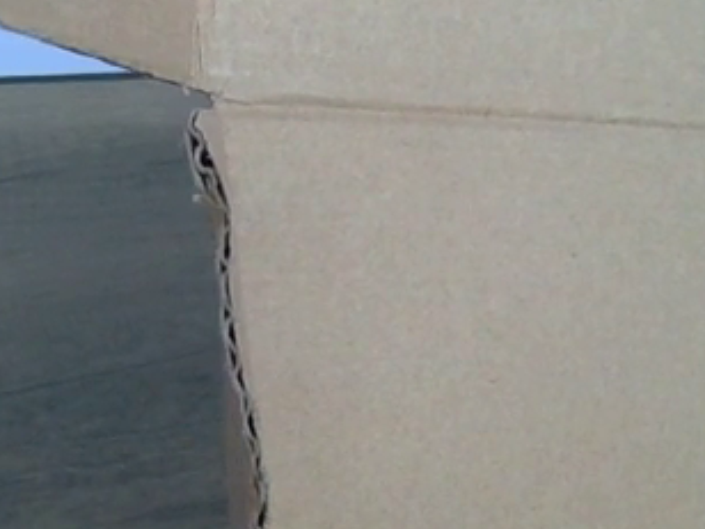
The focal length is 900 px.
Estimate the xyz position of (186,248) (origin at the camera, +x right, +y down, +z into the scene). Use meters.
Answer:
(-0.082, -0.008, 0.436)

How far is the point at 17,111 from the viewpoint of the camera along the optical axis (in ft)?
1.599

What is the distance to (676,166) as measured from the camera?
20.7 centimetres

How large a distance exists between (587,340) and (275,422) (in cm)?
7.4

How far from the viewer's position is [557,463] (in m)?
0.173

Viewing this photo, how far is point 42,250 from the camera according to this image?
40.9 cm

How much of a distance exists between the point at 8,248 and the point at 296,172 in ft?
0.966

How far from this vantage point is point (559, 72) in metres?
0.187

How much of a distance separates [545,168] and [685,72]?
5.0 cm

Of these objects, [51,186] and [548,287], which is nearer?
[548,287]

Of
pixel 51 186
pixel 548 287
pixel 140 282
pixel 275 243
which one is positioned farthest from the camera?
pixel 51 186

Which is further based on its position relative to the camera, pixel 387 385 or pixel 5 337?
pixel 5 337

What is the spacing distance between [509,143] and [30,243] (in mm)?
294

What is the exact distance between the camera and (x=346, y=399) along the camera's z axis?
14.7 centimetres

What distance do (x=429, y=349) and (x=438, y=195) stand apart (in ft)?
0.092

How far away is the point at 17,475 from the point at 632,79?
9.66 inches

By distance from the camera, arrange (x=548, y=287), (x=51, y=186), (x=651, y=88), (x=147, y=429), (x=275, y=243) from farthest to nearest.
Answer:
(x=51, y=186)
(x=147, y=429)
(x=651, y=88)
(x=548, y=287)
(x=275, y=243)

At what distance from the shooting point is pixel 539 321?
6.93 inches

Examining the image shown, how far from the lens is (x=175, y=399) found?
1.193 ft

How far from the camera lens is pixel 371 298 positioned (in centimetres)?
15.3

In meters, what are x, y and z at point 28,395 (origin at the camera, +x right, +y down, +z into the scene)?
(-0.129, 0.052, 0.344)

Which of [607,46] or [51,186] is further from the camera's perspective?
[51,186]

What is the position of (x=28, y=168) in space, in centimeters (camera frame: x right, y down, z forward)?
(-16.7, -5.0, 45.1)
